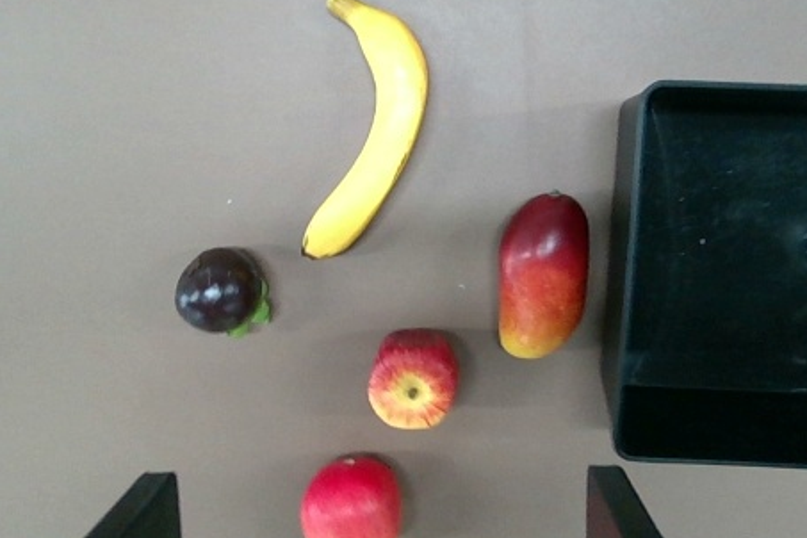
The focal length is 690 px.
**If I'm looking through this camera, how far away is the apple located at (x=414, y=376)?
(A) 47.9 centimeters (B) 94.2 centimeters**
A

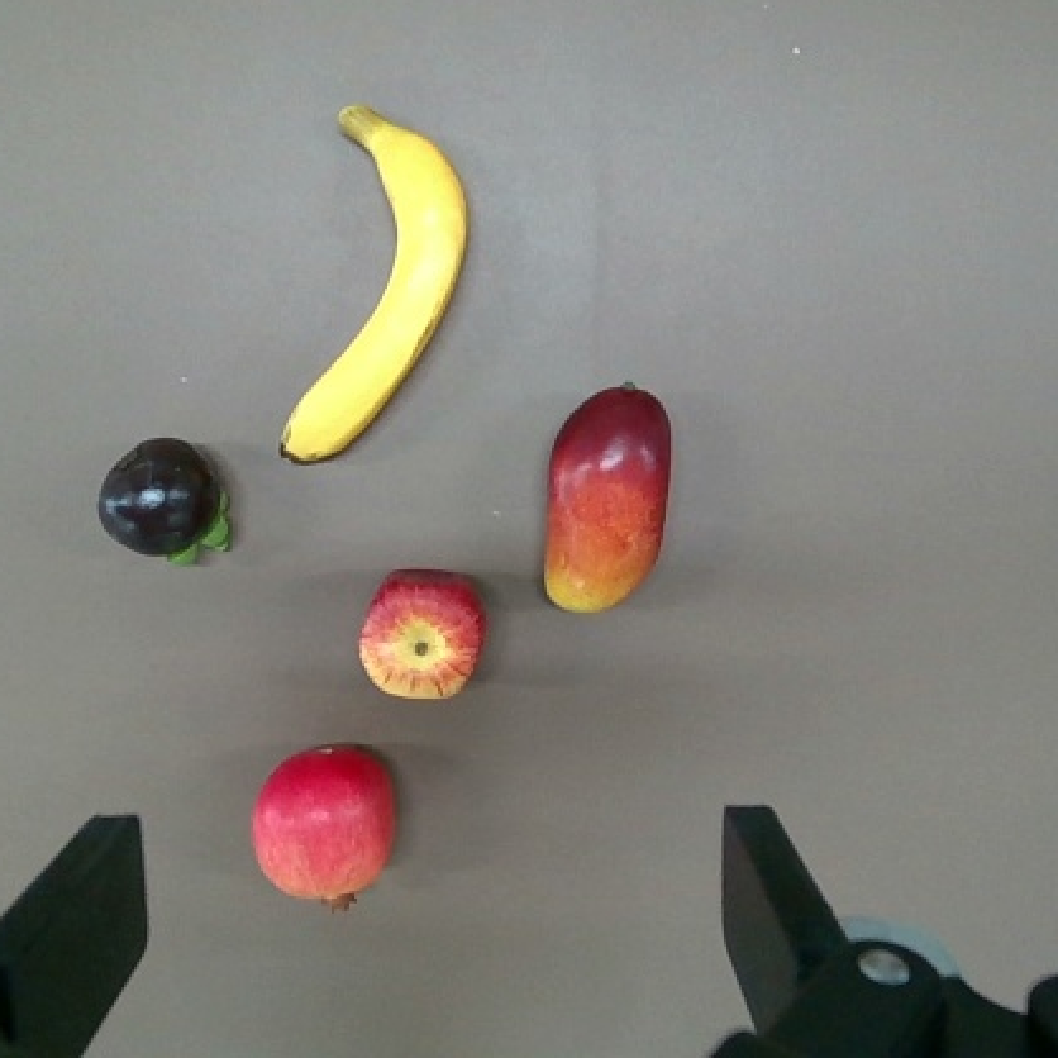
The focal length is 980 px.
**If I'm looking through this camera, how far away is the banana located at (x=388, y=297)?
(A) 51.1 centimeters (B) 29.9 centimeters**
A

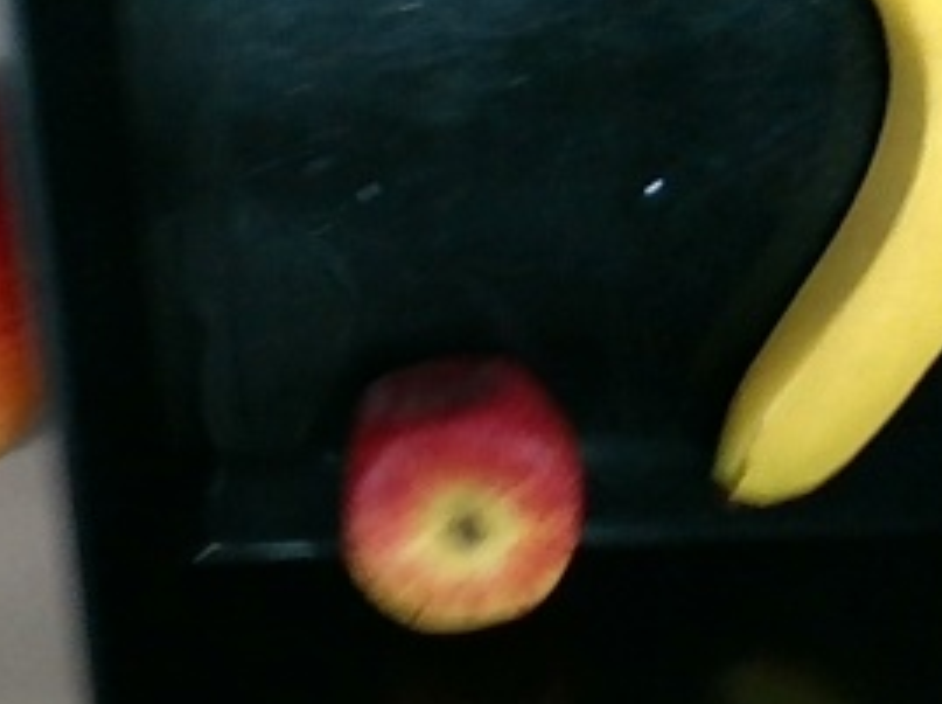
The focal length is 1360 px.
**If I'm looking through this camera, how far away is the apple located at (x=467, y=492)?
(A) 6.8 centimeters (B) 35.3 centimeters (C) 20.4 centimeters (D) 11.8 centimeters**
B

